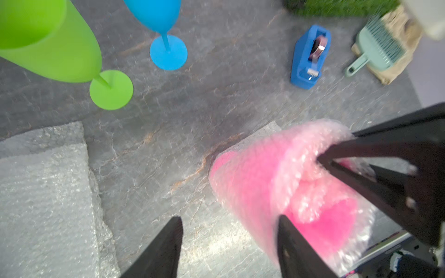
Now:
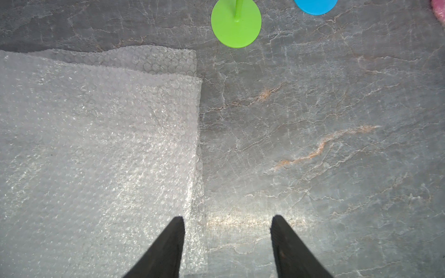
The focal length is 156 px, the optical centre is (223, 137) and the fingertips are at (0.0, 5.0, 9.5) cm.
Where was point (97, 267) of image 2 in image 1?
out of view
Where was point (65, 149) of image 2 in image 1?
out of view
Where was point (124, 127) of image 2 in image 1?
[20, 204]
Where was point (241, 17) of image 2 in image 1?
[114, 86]
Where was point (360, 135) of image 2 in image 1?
[231, 143]
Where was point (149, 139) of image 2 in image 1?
[47, 207]
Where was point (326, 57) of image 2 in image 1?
[190, 96]
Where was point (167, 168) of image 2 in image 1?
[71, 226]
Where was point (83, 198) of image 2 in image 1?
out of view
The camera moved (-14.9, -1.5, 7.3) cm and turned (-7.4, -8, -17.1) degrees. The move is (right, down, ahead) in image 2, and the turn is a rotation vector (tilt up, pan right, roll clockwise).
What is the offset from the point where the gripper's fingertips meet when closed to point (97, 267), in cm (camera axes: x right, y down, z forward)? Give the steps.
Same point in image 1: out of view, so can't triangulate
Depth by eye ≈ 20.9 cm
Right of the camera ≈ -17.0 cm
Down from the camera ≈ 16.4 cm
From the fingertips = (right, down, depth) − fingertips = (-17.0, 16.4, 20.9) − (0.0, 5.0, 9.5) = (-17.0, 11.4, 11.4) cm
Would closing now pinch that exact spot? no
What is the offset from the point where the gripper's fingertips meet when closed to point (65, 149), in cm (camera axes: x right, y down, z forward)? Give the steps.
Same point in image 1: out of view, so can't triangulate
Depth by eye ≈ 21.0 cm
Right of the camera = (x − centre x) × depth / focal length = (65 − 223) × 21.0 / 156 = -21.3 cm
Down from the camera = (y − centre y) × depth / focal length = (149 − 137) × 21.0 / 156 = 1.6 cm
From the fingertips = (right, down, depth) − fingertips = (-21.3, 1.6, 21.0) − (0.0, 5.0, 9.5) = (-21.3, -3.4, 11.5) cm
Would closing now pinch that exact spot? no
